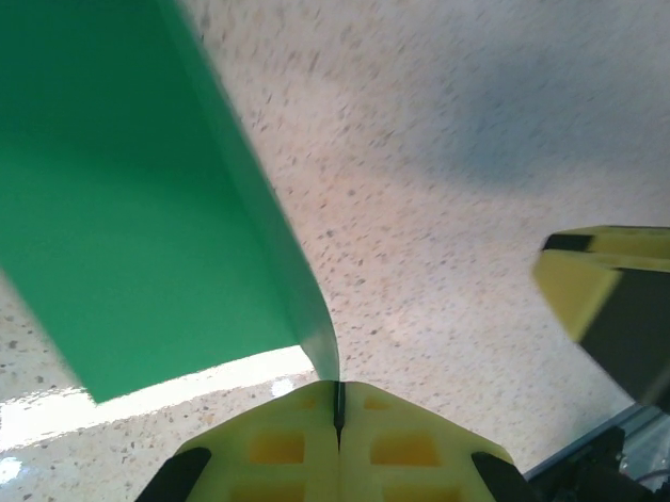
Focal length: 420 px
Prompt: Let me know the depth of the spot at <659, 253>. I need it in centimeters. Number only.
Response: 19.2

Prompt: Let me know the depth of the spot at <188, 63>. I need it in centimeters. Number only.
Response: 17.7

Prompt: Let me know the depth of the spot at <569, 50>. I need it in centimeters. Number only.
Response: 32.8

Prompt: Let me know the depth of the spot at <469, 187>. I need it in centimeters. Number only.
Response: 29.1

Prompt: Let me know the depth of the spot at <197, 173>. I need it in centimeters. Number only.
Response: 18.7

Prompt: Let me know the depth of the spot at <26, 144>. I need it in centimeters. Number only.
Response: 15.2

